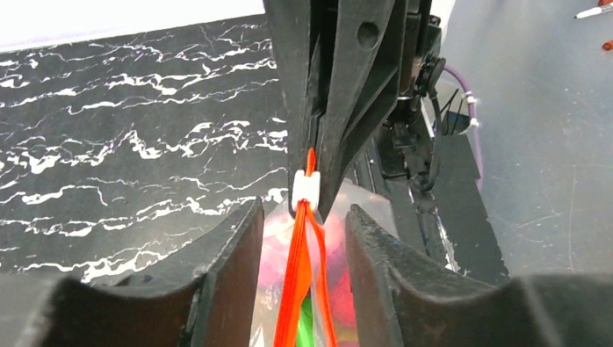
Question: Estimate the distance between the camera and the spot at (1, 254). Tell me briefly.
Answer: 44.7 cm or so.

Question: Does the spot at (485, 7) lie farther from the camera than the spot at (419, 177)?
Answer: Yes

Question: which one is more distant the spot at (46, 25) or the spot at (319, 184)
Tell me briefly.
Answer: I think the spot at (46, 25).

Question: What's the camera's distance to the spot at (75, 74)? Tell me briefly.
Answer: Roughly 58.2 cm from the viewpoint.

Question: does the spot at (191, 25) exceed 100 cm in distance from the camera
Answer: No

